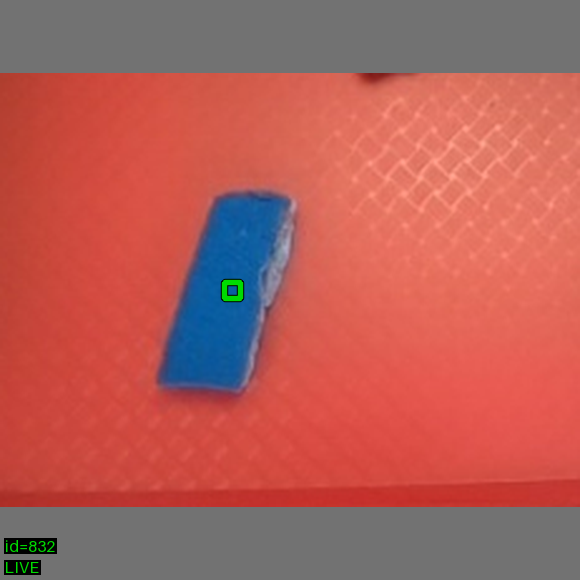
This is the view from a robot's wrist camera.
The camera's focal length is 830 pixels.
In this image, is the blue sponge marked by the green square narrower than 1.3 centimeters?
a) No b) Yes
a
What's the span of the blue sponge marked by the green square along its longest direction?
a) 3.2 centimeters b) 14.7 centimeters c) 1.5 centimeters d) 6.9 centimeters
d
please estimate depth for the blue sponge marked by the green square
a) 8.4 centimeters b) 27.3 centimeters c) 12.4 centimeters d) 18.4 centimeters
b
